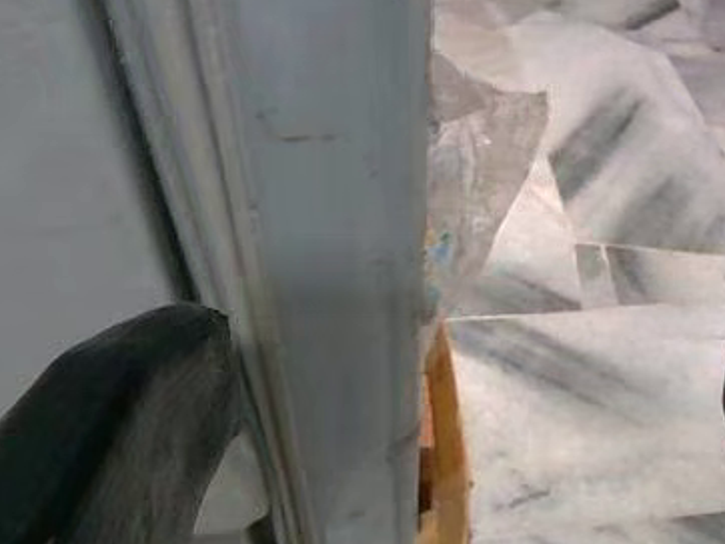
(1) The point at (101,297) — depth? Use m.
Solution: About 0.114 m.
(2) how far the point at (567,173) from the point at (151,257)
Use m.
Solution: About 1.218 m.
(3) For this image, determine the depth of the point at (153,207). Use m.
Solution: About 0.110 m.
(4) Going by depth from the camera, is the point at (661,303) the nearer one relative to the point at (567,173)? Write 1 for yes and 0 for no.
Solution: 1
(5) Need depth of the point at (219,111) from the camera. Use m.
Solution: About 0.095 m.
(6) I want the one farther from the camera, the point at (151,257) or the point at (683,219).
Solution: The point at (683,219).
